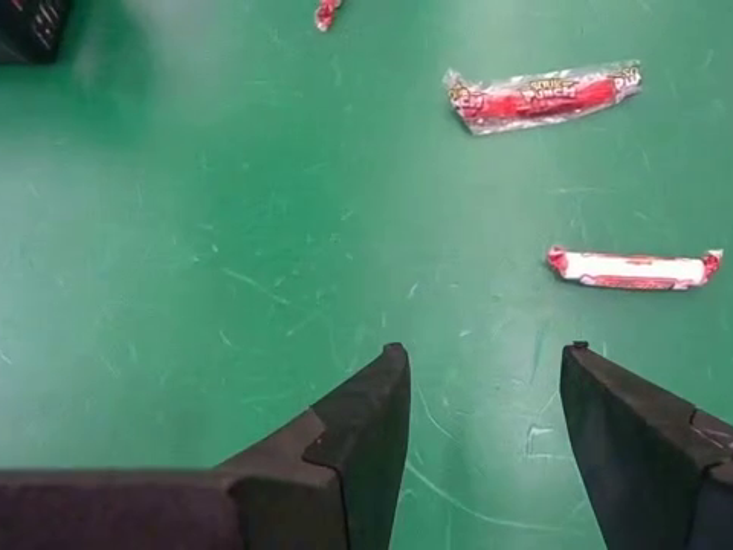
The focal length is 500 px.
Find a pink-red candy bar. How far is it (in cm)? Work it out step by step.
Location: (593, 268)
Edge pixels: (551, 266), (715, 271)
Apparent span = sqrt((715 - 551)^2 + (271 - 266)^2) = 164 px
Real span ≈ 7.4 cm
Distance = focal length * real span / apparent span = 500 * 7.4 / 164 = 22.6 cm
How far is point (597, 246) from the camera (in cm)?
23.5
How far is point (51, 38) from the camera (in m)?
0.27
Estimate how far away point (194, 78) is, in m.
0.27
